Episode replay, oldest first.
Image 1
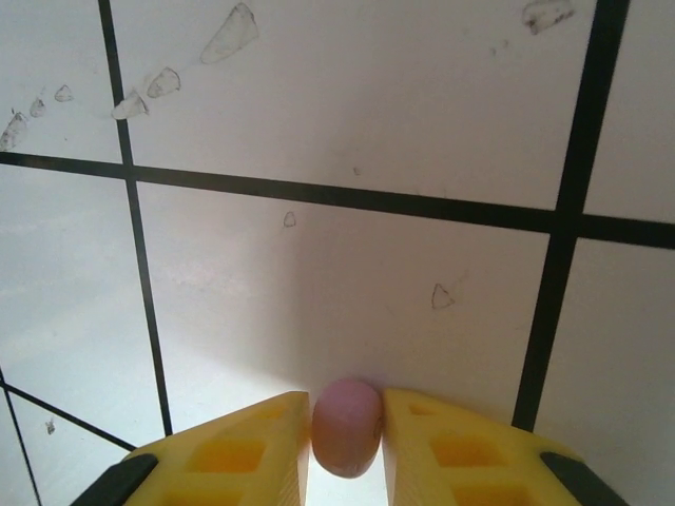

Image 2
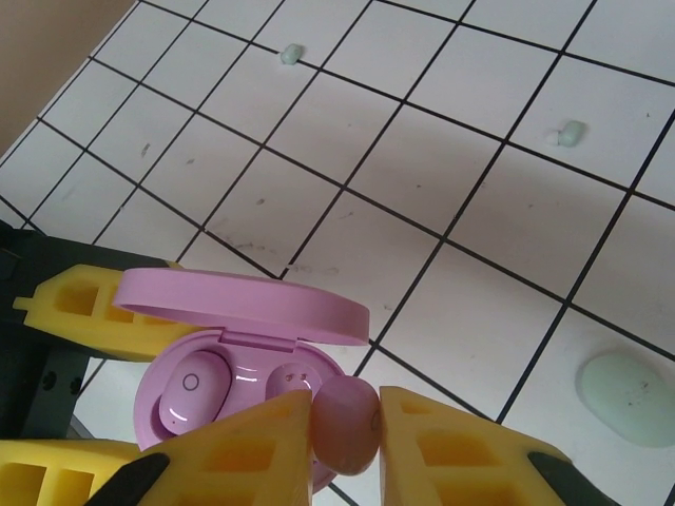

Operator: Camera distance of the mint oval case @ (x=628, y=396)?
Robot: 24.7 cm
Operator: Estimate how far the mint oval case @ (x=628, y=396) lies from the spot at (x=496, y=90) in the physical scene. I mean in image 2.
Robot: 26.1 cm
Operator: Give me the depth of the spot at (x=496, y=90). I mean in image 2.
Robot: 36.5 cm
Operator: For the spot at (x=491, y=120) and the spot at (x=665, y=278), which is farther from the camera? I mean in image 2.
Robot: The spot at (x=491, y=120)
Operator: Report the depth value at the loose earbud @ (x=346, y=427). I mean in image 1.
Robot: 8.5 cm
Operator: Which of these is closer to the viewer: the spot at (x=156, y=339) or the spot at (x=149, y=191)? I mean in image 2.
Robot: The spot at (x=156, y=339)
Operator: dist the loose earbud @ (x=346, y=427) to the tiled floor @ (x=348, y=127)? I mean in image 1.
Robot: 5.9 cm
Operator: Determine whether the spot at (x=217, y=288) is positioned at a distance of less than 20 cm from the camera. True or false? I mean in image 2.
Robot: True
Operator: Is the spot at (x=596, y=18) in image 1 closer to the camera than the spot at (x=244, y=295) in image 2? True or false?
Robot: True
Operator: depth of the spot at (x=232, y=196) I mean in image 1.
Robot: 9.4 cm
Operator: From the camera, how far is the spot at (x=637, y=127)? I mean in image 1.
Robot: 5.8 cm
